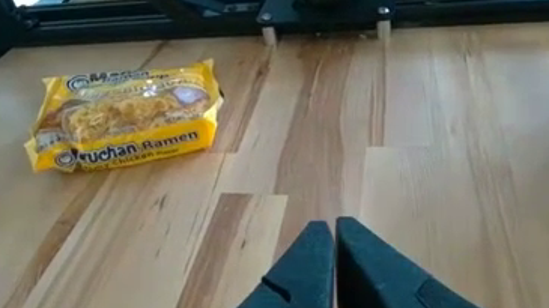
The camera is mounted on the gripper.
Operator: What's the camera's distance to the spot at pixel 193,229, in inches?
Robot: around 11.5 inches
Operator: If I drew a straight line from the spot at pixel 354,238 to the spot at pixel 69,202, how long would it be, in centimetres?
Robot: around 28.5 centimetres
